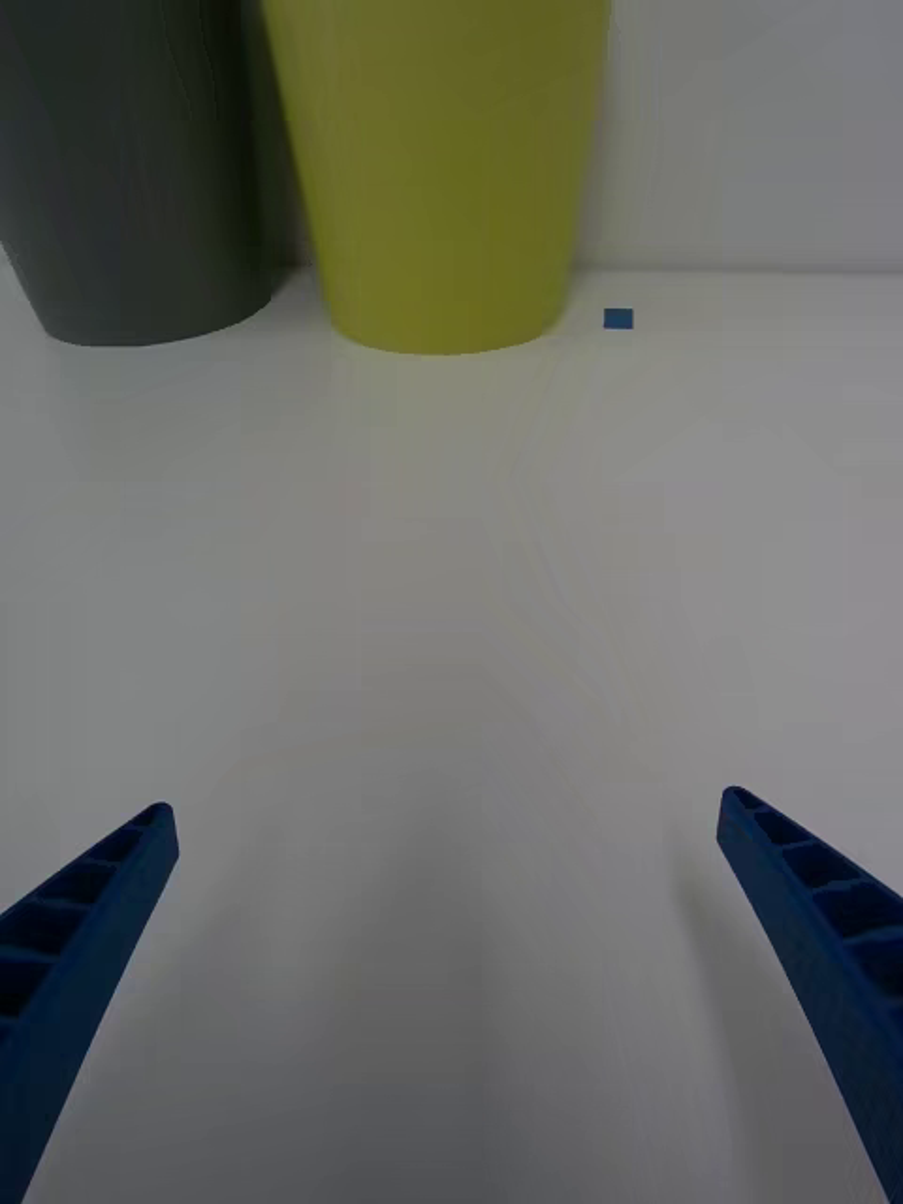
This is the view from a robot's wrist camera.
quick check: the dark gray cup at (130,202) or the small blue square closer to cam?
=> The dark gray cup.
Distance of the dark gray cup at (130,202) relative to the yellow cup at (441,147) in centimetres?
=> 18.2 centimeters.
